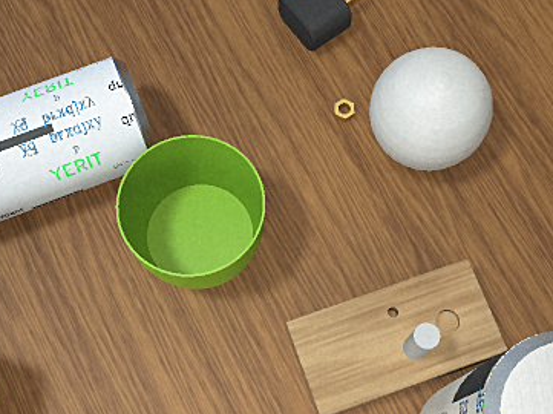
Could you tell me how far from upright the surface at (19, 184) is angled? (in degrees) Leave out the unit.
33
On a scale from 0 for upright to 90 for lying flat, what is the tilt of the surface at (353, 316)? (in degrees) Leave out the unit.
90
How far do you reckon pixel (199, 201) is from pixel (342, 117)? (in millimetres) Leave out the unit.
83
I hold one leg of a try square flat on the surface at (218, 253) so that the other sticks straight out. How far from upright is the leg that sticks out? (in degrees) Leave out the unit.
0
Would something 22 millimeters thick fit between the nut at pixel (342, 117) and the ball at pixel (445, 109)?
no
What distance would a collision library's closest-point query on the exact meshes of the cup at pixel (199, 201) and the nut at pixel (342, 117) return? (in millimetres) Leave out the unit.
63
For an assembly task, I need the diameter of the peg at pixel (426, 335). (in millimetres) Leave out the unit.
11
